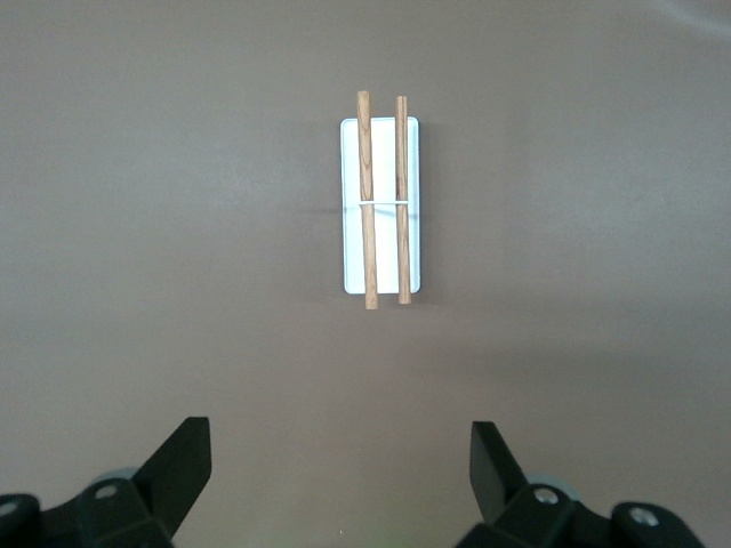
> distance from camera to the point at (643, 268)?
about 61.7 centimeters
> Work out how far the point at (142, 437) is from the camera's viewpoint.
about 66.4 centimeters
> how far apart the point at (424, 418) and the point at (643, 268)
about 37.6 centimeters
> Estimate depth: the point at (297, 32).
about 59.9 centimeters
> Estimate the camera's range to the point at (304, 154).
about 61.6 centimeters
